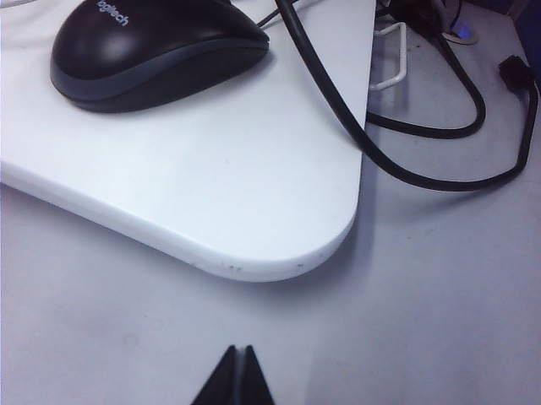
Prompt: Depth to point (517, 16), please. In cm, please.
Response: 49.9 centimeters

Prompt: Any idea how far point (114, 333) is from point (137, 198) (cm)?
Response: 5.8 centimeters

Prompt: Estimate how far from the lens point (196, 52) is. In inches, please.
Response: 7.0 inches

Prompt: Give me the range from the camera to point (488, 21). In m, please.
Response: 0.492 meters

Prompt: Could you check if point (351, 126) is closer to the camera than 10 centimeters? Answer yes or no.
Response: no

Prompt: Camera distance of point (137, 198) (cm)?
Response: 15.4 centimeters

